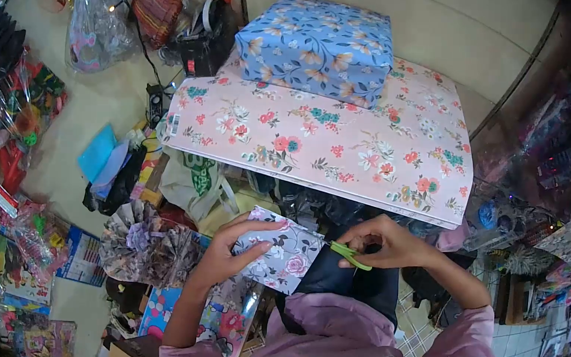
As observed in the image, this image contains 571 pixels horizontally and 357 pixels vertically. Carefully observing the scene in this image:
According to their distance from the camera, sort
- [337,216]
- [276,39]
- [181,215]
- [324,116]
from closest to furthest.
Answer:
[276,39] < [324,116] < [337,216] < [181,215]

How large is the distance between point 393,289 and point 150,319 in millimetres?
777

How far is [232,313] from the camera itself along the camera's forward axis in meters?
0.579

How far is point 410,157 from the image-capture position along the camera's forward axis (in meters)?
0.281

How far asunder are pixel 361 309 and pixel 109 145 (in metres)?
1.057

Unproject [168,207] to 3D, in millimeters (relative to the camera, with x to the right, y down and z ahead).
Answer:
(-490, 118, 857)

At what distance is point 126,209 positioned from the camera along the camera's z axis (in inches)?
16.83

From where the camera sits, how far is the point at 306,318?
40.7 cm

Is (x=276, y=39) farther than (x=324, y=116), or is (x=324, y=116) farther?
(x=324, y=116)

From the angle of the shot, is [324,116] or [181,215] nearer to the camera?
[324,116]

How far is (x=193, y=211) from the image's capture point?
2.445 feet

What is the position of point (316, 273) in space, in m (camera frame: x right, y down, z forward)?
(0.075, 0.231, 0.519)

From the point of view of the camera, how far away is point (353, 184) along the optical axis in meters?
0.298

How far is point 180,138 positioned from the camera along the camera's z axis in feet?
1.104

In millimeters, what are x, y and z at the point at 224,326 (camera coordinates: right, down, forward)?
(-184, 440, 561)

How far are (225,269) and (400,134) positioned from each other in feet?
1.000

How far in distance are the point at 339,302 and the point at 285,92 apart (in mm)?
451

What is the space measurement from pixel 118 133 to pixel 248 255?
34.81 inches

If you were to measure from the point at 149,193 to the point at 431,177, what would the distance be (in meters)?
0.824

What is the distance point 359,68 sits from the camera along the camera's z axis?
9.87 inches

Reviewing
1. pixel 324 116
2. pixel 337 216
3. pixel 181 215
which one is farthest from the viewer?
pixel 181 215

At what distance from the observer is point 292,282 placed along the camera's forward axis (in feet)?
0.991
